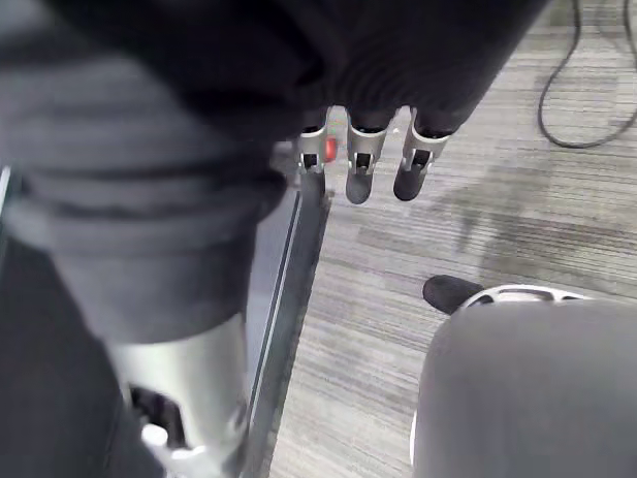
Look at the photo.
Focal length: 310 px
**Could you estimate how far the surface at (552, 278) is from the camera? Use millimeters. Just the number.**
518

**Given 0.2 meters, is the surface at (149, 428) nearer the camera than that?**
yes

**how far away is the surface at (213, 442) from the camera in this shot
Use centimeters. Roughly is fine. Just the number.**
10

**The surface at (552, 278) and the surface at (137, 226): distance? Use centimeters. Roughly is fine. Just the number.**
62

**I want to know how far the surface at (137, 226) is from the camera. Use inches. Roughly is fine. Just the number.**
3

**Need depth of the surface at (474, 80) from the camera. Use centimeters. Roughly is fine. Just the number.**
7

